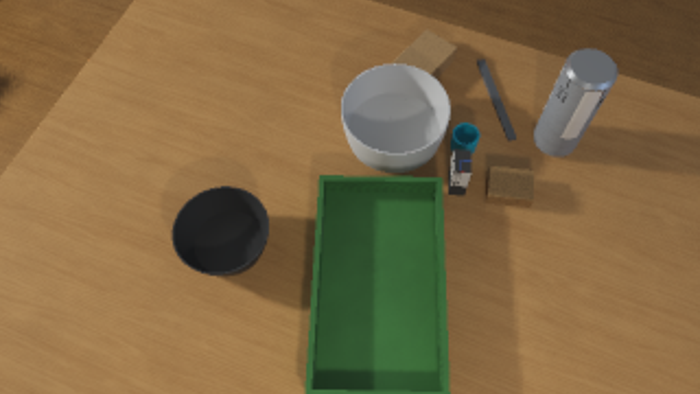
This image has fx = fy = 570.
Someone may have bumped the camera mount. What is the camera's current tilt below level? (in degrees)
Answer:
~63 degrees
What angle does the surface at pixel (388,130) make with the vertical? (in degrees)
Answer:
~90 degrees
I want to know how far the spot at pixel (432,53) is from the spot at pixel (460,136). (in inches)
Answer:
~5 inches
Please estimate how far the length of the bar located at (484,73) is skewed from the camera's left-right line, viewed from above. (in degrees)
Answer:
~77 degrees
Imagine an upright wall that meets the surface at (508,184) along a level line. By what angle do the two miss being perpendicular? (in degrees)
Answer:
~1 degree
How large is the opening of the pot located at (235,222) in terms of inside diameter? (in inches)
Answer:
~4 inches
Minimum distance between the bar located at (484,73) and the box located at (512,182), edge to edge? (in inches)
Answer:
~2 inches
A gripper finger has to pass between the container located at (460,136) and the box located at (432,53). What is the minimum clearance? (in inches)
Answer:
~3 inches
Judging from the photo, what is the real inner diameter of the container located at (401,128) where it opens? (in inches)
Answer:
~5 inches
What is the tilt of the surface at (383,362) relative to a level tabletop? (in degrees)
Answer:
~0 degrees
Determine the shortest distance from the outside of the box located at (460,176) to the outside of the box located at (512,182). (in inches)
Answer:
~1 inch
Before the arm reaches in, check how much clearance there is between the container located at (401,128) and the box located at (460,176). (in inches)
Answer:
~1 inch
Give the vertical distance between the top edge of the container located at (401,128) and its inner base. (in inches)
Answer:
~2 inches
